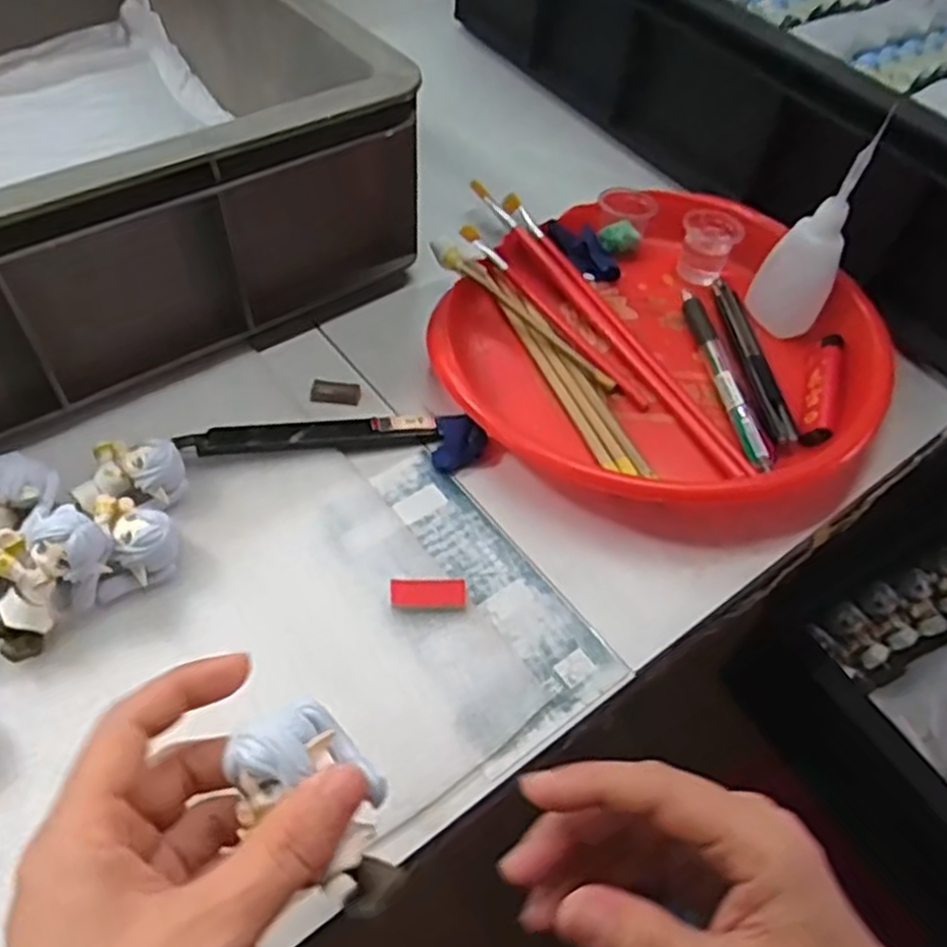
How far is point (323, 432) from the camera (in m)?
0.400
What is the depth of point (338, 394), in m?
0.434
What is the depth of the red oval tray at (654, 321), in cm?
44.8
